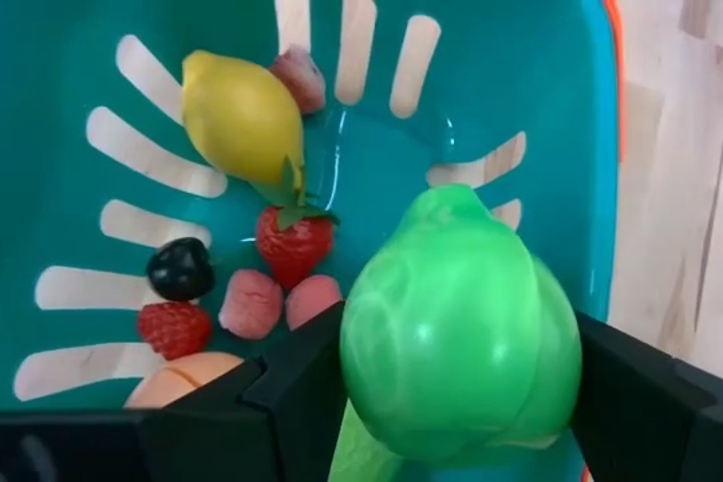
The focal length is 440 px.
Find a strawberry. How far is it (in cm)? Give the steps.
Pixel: (293, 248)
Edge pixels: (258, 250), (310, 206)
Size in pixels = √((310 - 258)² + (250 - 206)²) = 68 px
True size ≈ 2.7 cm
Distance from the camera = focal length × true size / size in pixels = 440 × 2.7 / 68 = 17.5 cm
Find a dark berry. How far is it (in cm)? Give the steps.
Pixel: (181, 269)
Edge pixels: (170, 243), (189, 300)
Size in pixels = √((189 - 170)² + (300 - 243)²) = 60 px
True size ≈ 2.4 cm
Distance from the camera = focal length × true size / size in pixels = 440 × 2.4 / 60 = 17.6 cm
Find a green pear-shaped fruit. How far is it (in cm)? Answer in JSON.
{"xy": [454, 336], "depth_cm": 7.3}
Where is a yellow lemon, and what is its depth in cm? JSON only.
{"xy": [240, 113], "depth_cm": 15.4}
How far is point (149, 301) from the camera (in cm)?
17.3
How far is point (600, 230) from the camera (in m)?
0.12
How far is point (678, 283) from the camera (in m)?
0.23
